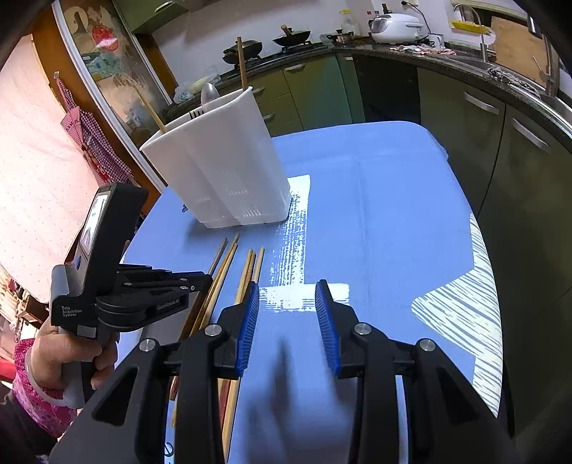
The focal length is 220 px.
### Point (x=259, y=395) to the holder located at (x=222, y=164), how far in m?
The distance is about 0.222 m.

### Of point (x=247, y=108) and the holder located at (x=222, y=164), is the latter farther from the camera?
Yes.

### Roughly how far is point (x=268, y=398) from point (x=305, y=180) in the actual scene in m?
They're about 0.276 m apart.

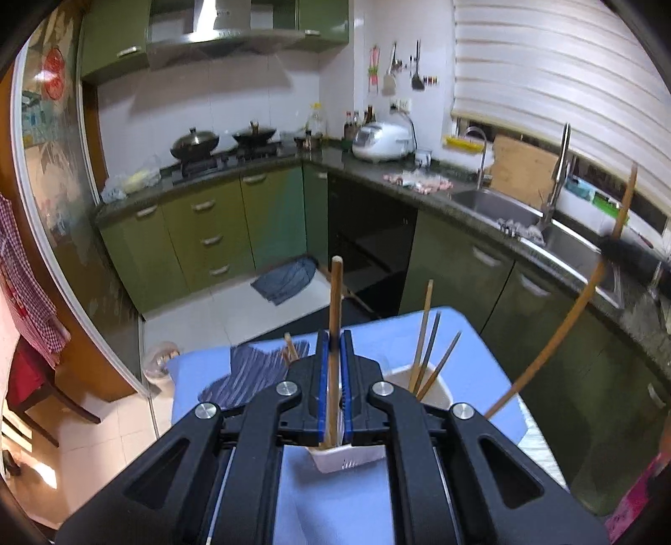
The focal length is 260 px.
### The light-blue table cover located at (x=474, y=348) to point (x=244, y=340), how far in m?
The distance is about 1.207 m.

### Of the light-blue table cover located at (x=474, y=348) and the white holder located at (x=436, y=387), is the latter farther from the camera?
No.

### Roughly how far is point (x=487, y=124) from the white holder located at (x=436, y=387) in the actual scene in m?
They're about 1.373 m apart.

